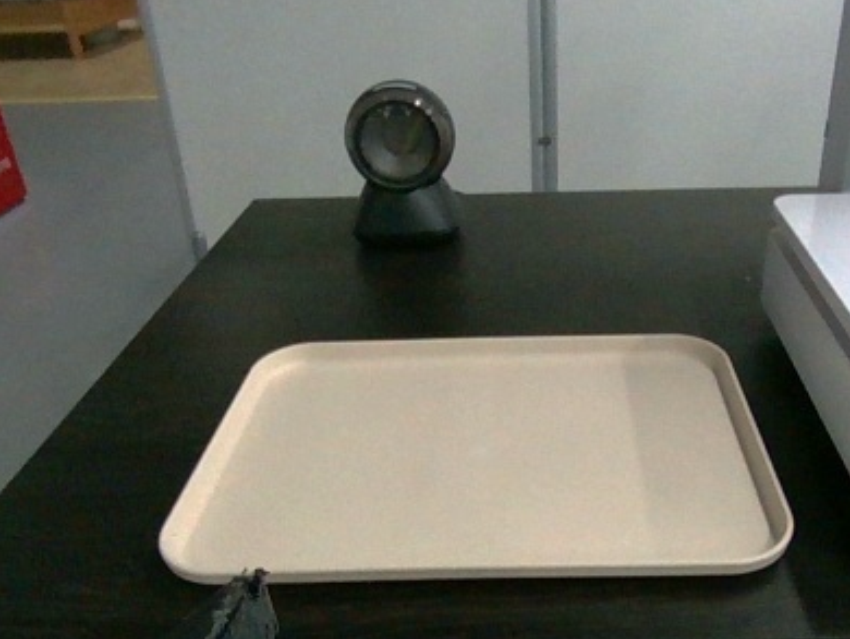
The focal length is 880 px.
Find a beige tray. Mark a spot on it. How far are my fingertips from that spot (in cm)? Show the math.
Where the fingertips would meet: at (617, 583), depth ≈ 10.0 cm
Beige tray: at (474, 454), depth ≈ 48.7 cm
Ahead = object depth - fingertip depth = 48.7 - 10.0 = 38.7 cm
Right of the fingertips ≈ -4.6 cm
Down from the fingertips ≈ 1.6 cm
Total distance = √(ahead² + right² + down²) = √(38.7² + (-4.6)² + 1.6²) = 39.0 cm
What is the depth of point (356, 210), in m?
0.835
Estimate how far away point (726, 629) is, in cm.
37.5
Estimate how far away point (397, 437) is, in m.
0.505
